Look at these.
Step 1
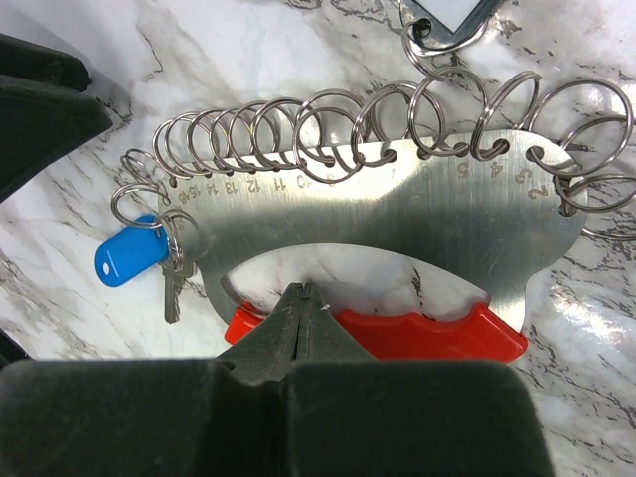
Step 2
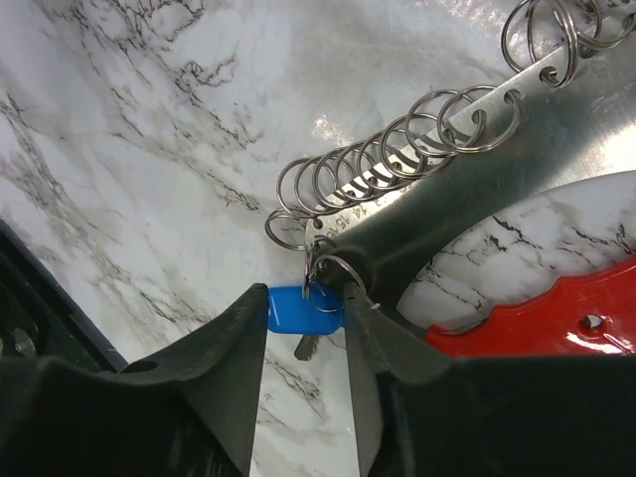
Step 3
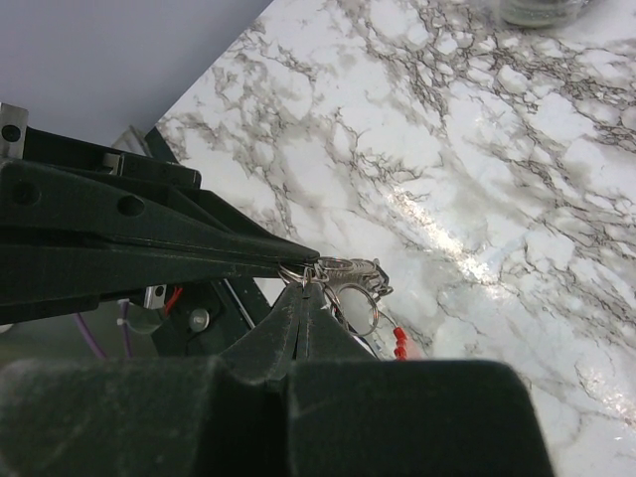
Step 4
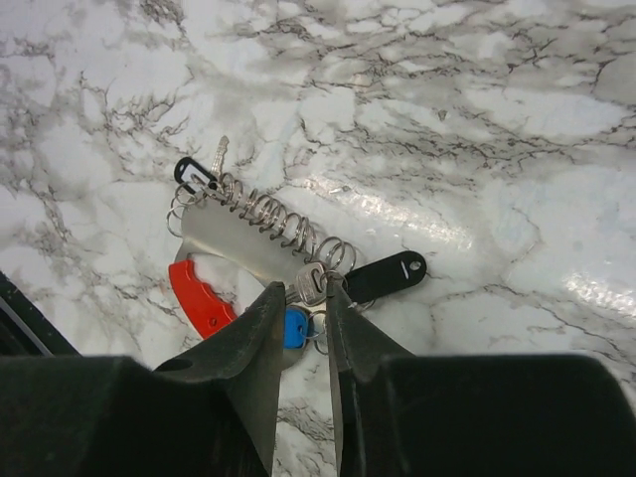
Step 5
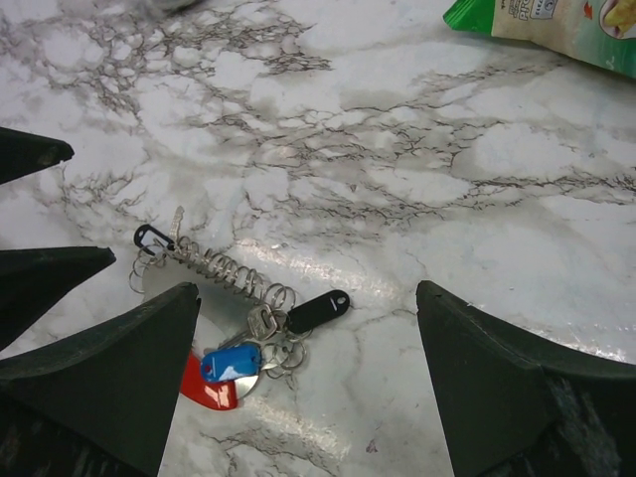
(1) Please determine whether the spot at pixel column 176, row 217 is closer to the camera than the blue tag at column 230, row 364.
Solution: No.
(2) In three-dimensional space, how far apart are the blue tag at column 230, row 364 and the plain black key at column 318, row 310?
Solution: I get 75 millimeters.
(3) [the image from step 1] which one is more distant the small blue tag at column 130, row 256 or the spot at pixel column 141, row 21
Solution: The farther one is the small blue tag at column 130, row 256.
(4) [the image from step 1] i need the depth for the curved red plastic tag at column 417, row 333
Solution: 132 millimeters.
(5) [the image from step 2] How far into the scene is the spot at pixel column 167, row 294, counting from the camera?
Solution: Approximately 223 millimeters.
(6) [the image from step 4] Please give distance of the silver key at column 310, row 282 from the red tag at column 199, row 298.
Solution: I get 89 millimeters.
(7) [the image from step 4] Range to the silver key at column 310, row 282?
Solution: 233 millimeters, roughly.
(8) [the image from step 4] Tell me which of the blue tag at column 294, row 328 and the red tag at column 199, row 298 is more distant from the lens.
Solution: The red tag is more distant.
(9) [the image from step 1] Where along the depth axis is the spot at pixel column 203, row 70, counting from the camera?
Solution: Close to 137 millimeters.
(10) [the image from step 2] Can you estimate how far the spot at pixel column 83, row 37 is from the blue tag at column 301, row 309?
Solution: My estimate is 174 millimeters.
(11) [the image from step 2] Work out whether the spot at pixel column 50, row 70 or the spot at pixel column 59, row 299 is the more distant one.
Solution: The spot at pixel column 59, row 299, it's more distant.
